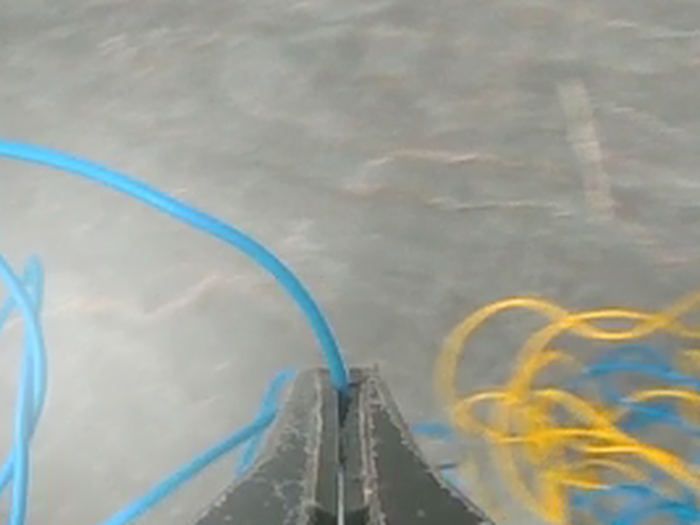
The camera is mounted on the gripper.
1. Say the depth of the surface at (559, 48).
44.5 cm.
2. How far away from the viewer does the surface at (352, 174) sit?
45.4 cm.
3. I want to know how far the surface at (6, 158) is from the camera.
53.3 cm.
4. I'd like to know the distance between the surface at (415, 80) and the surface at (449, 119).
2.9 cm.
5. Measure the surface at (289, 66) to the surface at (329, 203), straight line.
8.1 cm.
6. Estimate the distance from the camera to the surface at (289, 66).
49.3 cm.
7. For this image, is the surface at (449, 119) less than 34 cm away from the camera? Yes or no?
No.
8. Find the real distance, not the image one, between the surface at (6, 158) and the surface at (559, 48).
28.6 cm.
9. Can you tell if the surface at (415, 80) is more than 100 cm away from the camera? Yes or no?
No.
